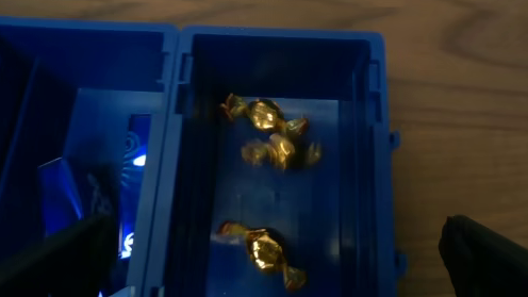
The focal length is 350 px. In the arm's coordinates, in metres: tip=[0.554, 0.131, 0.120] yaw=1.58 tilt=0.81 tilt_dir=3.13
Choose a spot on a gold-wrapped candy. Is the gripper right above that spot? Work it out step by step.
Gold-wrapped candy: pixel (264, 247)
Where the gripper would land: (279, 219)
Gap right in the image ≈ -0.008 m
Gap up in the image ≈ -0.016 m
Image right, in the arm's axes = (cos(yaw), sin(yaw)) = (cos(1.58), sin(1.58)) = (-0.009, 1.000)
Image up, in the arm's axes = (-sin(yaw), cos(yaw)) = (-1.000, -0.009)
Move = gap right × image right + gap up × image up = -0.008 × (-0.009, 1.000) + (-0.016) × (-1.000, -0.009) = (0.016, -0.008) m
Goal = tip + move = (0.554, 0.131) + (0.016, -0.008) = (0.570, 0.123) m
Distance to move = √(0.016² + (-0.008)²) = 0.018 m
Lined up (within 0.02 m)? 0.018 < 0.02, so yes
